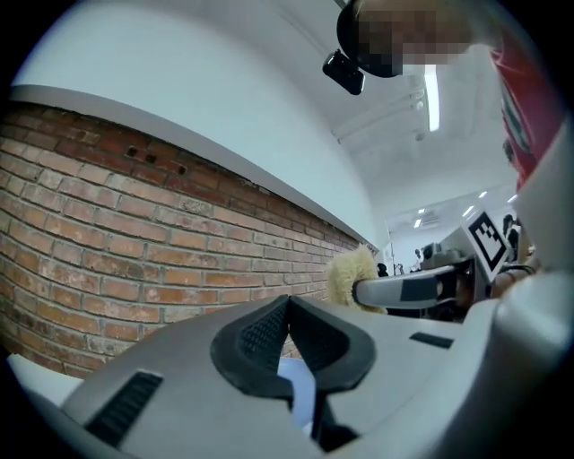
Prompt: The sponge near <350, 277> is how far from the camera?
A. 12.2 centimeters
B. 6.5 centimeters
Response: A

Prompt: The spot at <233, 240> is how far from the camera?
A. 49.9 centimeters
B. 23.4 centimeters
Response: A

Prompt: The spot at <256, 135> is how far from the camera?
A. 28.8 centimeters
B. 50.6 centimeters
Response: B

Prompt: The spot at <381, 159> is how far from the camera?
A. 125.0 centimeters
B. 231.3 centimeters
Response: B

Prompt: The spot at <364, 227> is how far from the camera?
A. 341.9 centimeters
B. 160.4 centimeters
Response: B

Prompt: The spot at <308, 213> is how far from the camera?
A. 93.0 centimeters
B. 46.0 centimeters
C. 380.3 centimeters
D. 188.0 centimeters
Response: A

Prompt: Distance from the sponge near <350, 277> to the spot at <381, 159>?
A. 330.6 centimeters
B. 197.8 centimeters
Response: A

